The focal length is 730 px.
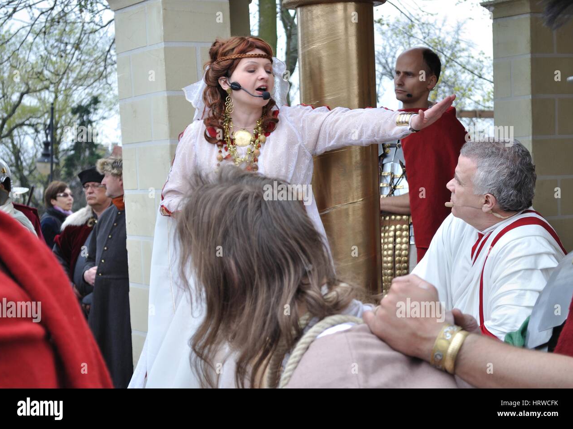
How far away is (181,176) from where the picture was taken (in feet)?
11.0

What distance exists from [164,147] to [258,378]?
8.58 feet

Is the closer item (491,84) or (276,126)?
(276,126)

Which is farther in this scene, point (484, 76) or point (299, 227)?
point (484, 76)

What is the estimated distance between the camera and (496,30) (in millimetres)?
4639

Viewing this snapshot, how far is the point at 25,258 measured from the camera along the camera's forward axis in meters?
1.17

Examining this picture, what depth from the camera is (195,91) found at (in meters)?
3.52

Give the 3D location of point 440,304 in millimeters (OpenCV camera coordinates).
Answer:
(305, 178, 1447)

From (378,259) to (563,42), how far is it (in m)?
2.04

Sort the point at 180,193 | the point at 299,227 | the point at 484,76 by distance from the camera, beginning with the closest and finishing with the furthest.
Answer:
the point at 299,227, the point at 180,193, the point at 484,76

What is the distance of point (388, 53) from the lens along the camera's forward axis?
1166cm

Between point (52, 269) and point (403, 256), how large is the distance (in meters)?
3.47

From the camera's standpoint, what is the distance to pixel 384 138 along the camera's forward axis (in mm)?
3076

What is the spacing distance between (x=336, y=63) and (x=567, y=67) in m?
1.88

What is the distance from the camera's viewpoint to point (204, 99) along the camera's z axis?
11.3ft

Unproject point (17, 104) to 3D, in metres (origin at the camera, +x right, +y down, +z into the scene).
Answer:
(-5.61, -2.30, 15.27)

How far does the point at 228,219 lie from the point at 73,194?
21642mm

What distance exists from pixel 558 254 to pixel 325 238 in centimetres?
125

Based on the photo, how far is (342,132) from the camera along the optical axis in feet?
10.4

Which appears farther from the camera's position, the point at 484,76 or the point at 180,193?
the point at 484,76

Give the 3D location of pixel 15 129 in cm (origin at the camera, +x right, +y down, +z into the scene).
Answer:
(-699, -218, 1881)

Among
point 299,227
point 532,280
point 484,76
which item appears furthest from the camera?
point 484,76
